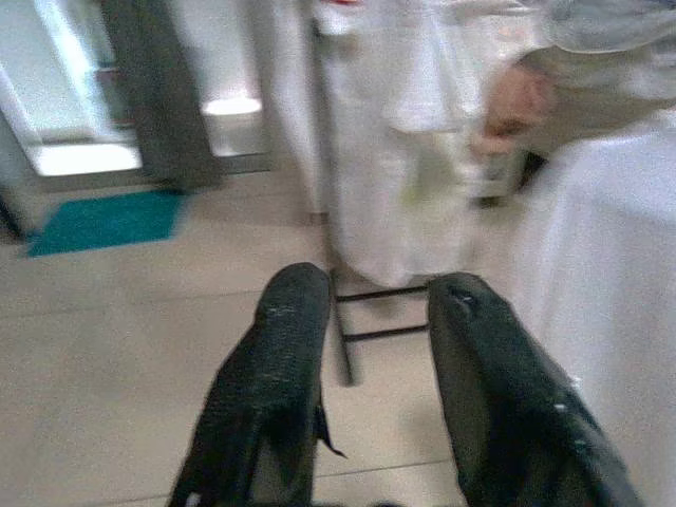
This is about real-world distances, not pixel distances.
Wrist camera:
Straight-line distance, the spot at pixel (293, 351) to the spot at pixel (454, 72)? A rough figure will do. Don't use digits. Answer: six hundred fifty-eight millimetres
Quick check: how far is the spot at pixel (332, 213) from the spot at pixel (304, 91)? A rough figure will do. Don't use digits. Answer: two hundred fifty-five millimetres
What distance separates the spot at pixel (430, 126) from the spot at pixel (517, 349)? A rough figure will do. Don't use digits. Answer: six hundred fifty-four millimetres
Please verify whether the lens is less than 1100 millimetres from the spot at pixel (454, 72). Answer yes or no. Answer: yes
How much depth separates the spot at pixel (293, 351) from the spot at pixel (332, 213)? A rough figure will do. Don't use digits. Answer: eight hundred forty-six millimetres
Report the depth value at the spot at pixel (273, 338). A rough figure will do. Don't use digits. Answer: sixty-seven millimetres
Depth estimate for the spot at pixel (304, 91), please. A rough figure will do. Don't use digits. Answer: seven hundred seventy-two millimetres
